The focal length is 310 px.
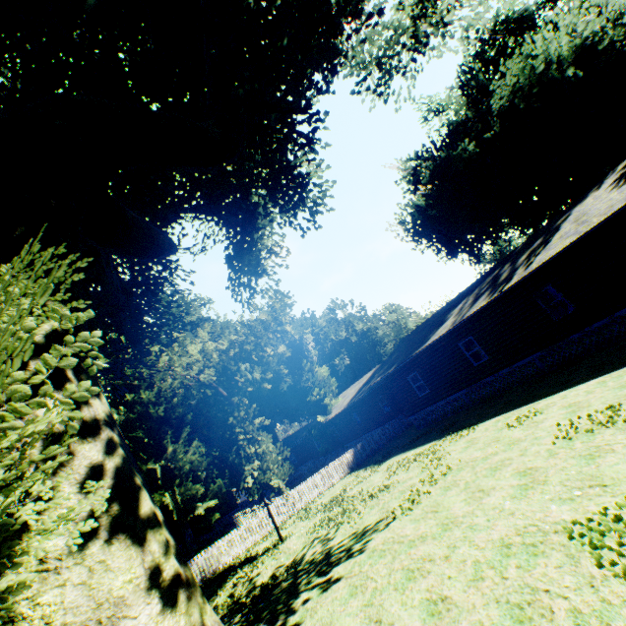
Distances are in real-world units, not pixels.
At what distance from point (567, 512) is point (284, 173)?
17540 millimetres

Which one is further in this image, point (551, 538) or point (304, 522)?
point (304, 522)

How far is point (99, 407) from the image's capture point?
17.6 feet

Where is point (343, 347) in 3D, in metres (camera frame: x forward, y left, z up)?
(49.49, -4.74, -5.45)

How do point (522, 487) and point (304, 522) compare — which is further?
point (304, 522)

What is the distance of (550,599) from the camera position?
3848 millimetres

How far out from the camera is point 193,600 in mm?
4295

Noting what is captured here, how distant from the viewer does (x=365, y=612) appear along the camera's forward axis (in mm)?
5798

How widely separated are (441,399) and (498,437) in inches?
420

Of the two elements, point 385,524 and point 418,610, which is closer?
point 418,610

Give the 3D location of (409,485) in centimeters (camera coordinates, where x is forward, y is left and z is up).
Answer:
(1160, -358, -636)

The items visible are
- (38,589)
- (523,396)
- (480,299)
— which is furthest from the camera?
(480,299)

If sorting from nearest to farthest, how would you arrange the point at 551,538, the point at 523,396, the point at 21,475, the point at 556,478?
the point at 21,475 → the point at 551,538 → the point at 556,478 → the point at 523,396

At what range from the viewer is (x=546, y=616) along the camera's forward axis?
3673 millimetres

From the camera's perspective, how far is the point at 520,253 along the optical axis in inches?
729

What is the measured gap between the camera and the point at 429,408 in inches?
873

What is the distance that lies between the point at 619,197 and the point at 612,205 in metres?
0.48

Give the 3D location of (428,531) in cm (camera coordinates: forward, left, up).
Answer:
(739, -272, -511)

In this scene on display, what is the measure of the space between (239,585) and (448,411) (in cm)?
1700

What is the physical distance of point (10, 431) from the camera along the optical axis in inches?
65.4

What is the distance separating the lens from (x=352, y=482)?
1861cm

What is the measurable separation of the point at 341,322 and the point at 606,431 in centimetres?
4504

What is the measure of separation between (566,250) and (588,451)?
11.4 meters
